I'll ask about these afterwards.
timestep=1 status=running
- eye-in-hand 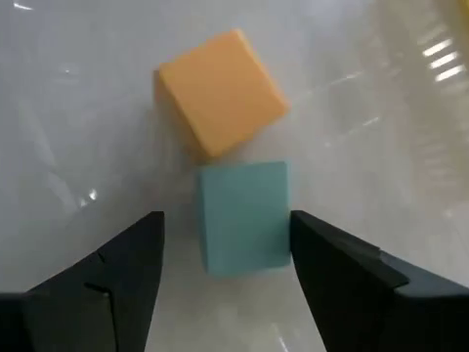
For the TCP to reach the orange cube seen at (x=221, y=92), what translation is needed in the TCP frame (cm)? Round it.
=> left 1 centimetre, up 5 centimetres, back 1 centimetre
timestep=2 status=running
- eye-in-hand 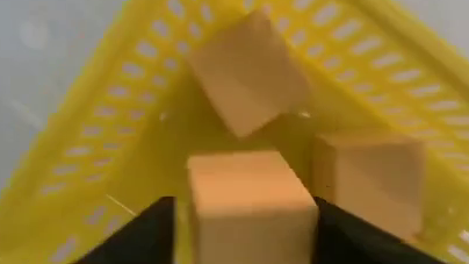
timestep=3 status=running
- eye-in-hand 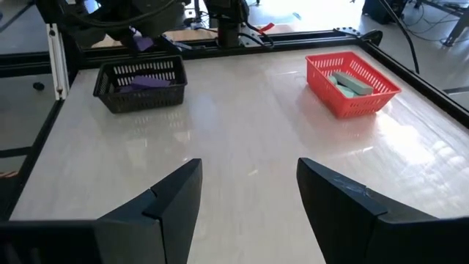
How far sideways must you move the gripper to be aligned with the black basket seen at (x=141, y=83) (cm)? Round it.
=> left 18 centimetres
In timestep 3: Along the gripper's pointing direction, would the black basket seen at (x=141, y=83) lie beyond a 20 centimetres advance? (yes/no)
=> yes
